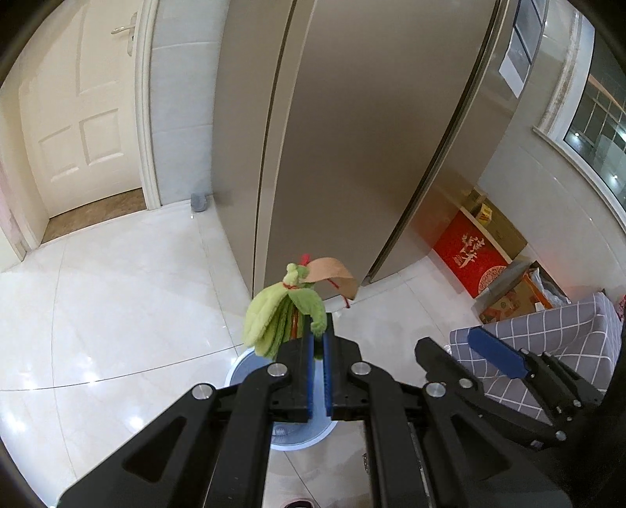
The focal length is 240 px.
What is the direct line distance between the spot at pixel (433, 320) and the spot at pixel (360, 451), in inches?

25.1

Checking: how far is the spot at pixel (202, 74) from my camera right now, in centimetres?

66.0

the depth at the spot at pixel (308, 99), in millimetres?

296

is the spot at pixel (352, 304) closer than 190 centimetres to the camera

Yes

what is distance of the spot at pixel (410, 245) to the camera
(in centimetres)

89.7

